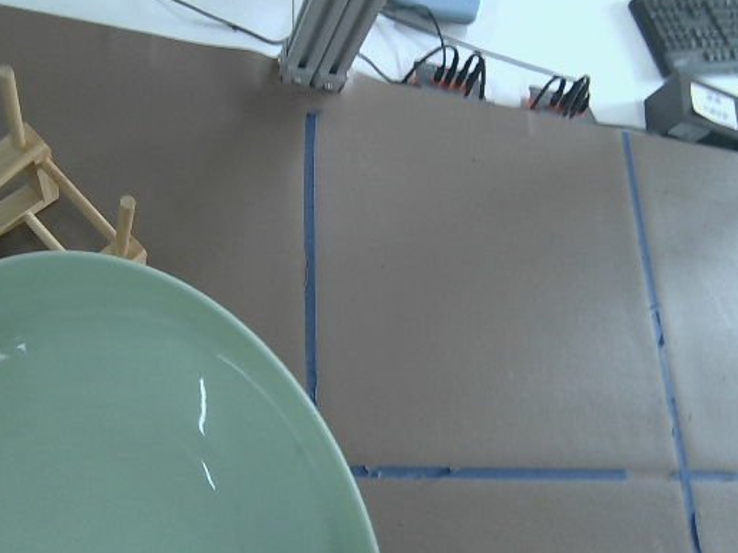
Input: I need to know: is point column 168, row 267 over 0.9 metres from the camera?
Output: Nope.
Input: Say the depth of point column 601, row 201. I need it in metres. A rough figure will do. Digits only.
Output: 0.78
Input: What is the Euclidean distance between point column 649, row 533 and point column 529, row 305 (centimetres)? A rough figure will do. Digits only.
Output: 24
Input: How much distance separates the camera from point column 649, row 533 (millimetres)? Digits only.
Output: 653
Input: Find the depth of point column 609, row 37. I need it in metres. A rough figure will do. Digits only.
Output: 1.05
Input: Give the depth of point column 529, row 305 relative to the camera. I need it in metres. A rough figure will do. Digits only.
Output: 0.69
